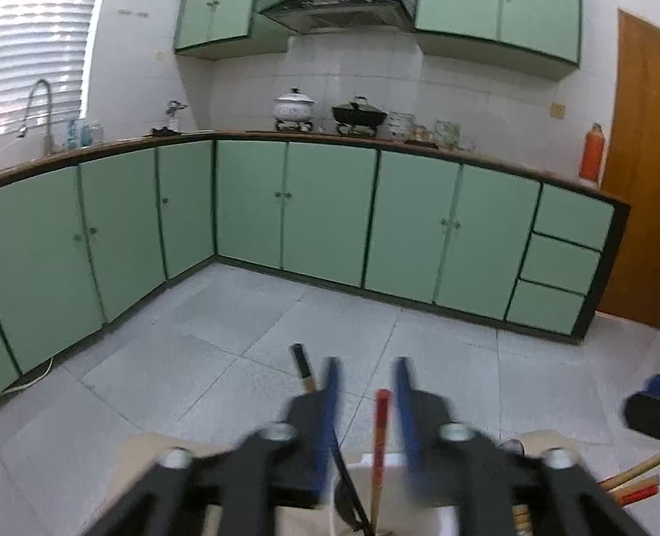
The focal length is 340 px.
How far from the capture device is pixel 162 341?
1293 millimetres

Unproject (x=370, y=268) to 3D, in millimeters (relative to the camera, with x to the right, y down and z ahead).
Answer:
(203, 2, 1687)

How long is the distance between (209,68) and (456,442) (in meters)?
2.788

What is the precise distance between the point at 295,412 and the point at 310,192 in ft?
5.349

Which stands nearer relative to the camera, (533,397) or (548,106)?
(533,397)

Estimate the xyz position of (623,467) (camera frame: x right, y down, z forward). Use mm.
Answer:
(1012, 695, 693)

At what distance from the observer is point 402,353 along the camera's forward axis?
4.383 ft

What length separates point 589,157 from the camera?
52.27 inches

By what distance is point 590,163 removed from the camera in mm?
1336

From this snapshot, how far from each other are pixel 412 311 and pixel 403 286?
134 millimetres

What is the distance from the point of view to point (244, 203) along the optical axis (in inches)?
72.40

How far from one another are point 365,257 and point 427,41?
3.850 ft

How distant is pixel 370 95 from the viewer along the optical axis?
6.175 ft

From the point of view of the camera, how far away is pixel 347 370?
4.052 ft

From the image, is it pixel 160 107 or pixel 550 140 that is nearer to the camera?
pixel 550 140

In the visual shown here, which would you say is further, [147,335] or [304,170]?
[304,170]

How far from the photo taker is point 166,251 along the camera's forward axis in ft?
5.339
